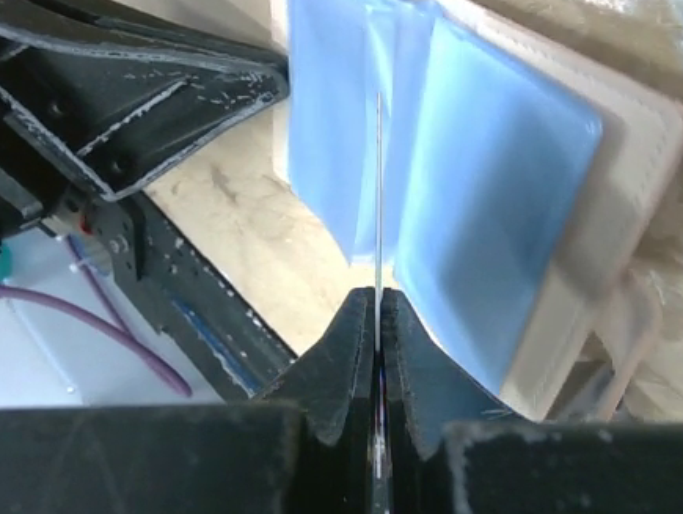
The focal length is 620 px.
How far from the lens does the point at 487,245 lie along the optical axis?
16.5 cm

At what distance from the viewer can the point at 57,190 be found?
23.6 centimetres

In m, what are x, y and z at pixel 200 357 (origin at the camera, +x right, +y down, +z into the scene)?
(-0.097, 0.069, 0.436)

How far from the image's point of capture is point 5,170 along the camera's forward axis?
0.719ft

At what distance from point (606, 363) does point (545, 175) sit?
2.63 inches

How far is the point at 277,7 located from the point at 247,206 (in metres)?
0.114

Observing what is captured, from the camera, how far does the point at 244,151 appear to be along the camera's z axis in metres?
0.289

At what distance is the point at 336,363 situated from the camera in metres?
0.096

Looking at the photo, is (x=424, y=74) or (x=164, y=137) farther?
(x=164, y=137)

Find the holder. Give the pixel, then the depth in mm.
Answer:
(500, 179), 154 mm

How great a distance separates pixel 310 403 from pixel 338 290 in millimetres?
199

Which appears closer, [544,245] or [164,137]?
[544,245]

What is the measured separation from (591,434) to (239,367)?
37.8cm

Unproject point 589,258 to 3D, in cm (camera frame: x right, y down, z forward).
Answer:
(5.7, 0.0, 13.8)

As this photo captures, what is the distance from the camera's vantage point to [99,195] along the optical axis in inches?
9.45

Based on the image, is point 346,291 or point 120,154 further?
point 346,291

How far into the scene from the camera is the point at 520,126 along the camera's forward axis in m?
0.143

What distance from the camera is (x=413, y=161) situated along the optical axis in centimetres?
18.5
